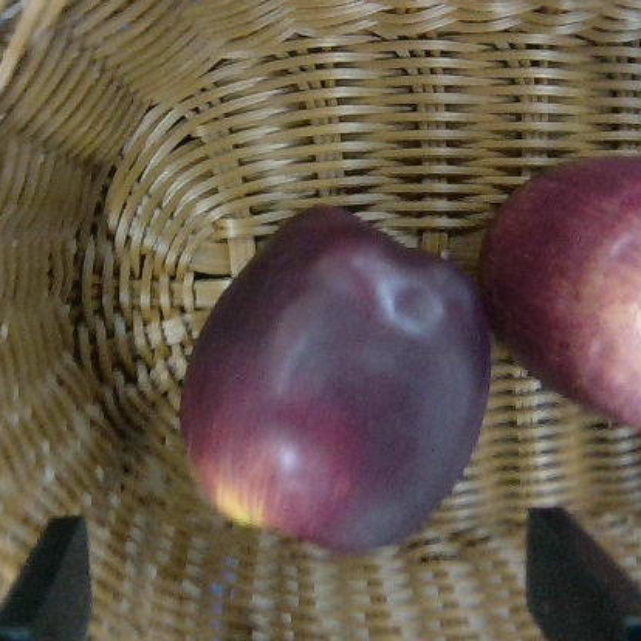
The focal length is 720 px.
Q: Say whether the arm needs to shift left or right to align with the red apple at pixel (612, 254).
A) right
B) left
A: A
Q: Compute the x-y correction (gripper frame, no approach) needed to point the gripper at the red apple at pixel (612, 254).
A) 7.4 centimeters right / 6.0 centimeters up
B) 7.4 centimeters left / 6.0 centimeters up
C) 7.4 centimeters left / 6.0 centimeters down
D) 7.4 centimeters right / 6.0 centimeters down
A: A
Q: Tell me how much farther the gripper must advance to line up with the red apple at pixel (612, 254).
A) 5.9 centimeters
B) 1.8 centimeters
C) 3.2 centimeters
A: B
